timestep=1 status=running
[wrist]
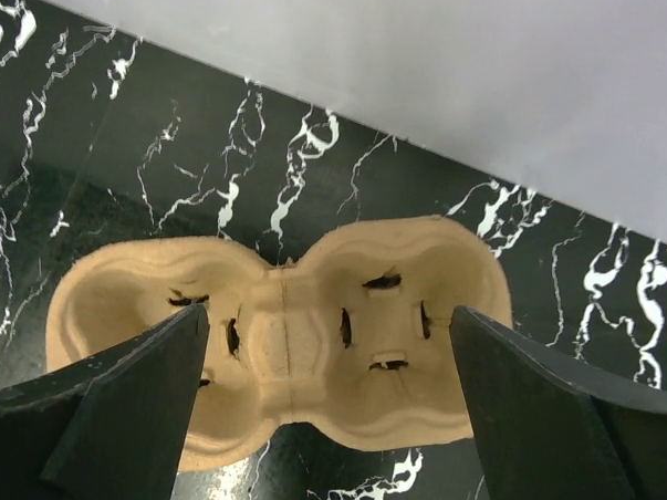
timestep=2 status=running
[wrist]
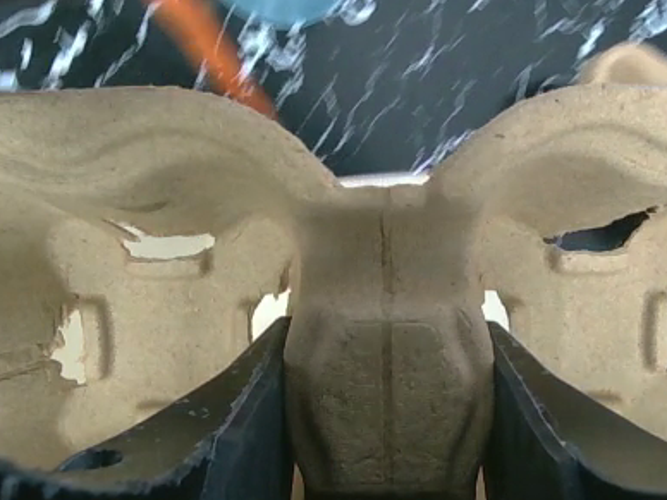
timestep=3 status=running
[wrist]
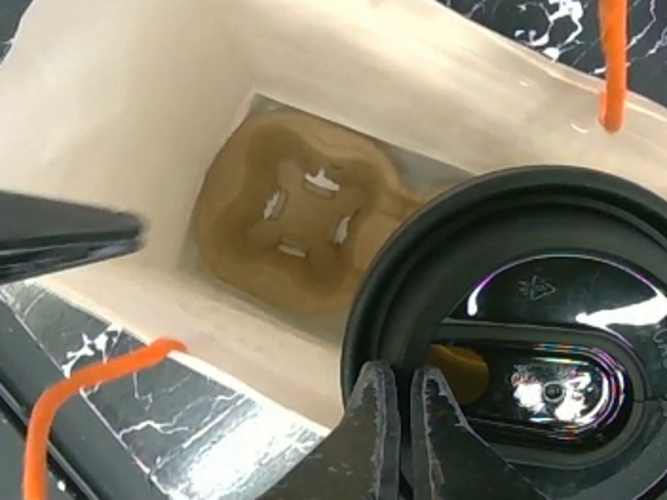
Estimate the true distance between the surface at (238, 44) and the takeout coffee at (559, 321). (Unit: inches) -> About 9.5 inches apart.
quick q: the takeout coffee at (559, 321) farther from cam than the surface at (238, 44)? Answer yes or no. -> No
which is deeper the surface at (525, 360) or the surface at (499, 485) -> My answer is the surface at (525, 360).
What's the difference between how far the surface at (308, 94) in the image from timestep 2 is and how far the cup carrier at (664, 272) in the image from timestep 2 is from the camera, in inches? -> Depth difference is 12.4 inches.
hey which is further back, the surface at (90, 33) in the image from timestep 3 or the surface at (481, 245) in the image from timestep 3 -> The surface at (90, 33) in the image from timestep 3 is the farther one.
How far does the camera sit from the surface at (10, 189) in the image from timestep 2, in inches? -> The depth is 5.2 inches.
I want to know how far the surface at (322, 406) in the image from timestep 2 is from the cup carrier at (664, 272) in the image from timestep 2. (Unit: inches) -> Best guess: 3.5 inches.
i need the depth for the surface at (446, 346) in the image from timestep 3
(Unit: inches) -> Maybe 5.9 inches.
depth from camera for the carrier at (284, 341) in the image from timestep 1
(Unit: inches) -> The camera is 7.7 inches from the carrier at (284, 341) in the image from timestep 1.
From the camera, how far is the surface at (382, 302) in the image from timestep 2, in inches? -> The depth is 4.4 inches.
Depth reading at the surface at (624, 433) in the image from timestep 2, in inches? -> I'd say 3.2 inches.
